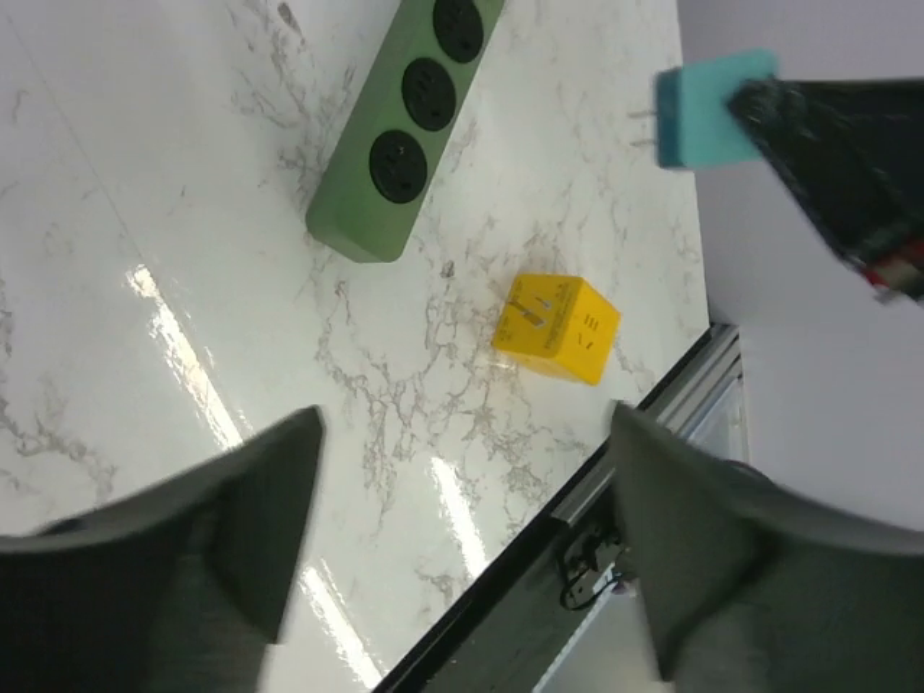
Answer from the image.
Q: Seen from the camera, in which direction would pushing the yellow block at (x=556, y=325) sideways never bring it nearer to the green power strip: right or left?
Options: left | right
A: right
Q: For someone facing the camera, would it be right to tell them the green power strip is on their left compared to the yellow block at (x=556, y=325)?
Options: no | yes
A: no
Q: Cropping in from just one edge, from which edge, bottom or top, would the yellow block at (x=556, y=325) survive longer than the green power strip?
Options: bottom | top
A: top
